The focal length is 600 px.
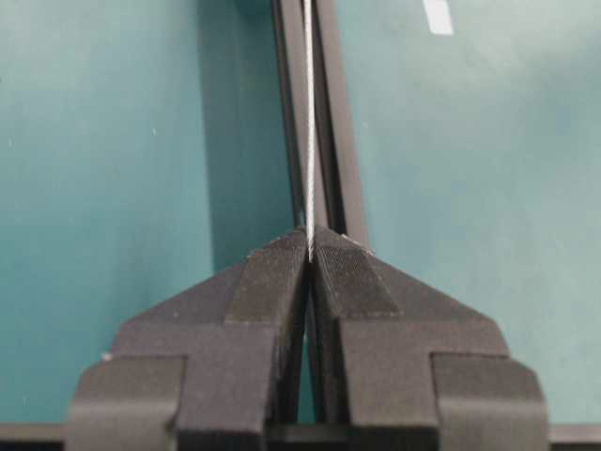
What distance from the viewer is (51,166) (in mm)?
214

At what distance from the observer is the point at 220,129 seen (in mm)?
229

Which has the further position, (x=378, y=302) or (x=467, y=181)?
(x=467, y=181)

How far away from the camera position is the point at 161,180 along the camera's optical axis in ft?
0.72

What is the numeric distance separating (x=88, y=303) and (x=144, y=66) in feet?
0.46

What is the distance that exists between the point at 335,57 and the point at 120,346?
15.9 cm

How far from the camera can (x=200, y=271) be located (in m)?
0.21

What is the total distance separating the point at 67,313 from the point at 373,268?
0.180 ft

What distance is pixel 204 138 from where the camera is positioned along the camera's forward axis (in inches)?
8.92

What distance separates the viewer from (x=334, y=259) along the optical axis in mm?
102

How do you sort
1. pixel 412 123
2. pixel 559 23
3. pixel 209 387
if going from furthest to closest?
1. pixel 559 23
2. pixel 412 123
3. pixel 209 387

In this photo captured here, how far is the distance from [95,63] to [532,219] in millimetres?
182

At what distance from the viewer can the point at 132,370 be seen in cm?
6.2

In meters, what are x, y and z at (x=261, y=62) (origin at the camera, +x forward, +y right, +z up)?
(0.241, -0.012, 0.064)

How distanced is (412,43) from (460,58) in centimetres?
2.2

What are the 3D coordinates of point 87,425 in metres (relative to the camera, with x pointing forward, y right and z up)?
(0.058, -0.020, -0.020)

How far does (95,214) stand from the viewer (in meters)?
0.21

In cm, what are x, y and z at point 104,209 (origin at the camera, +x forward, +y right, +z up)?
(21.2, -6.6, 0.5)

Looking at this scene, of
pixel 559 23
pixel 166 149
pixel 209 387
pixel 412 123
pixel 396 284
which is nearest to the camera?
pixel 209 387

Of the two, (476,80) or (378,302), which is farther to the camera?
(476,80)

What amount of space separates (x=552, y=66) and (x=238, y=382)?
9.99 inches

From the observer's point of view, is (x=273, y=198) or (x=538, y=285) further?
(x=273, y=198)

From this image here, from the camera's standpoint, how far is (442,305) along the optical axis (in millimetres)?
77
